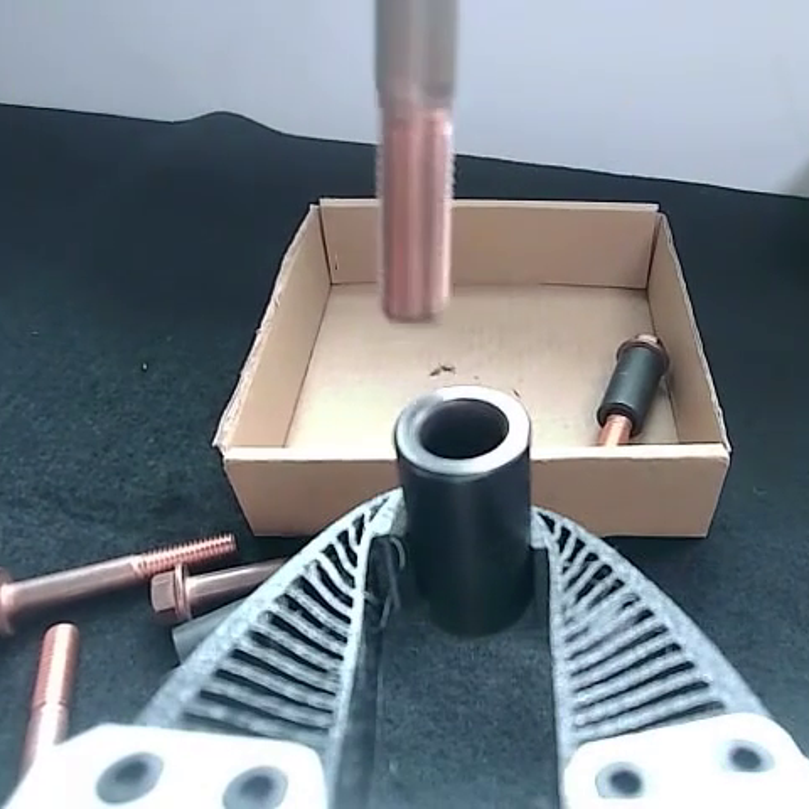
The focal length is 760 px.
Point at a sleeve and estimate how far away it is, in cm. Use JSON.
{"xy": [464, 573], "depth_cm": 11.5}
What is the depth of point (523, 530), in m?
0.12
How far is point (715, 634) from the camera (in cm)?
23.8
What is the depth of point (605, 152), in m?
0.44
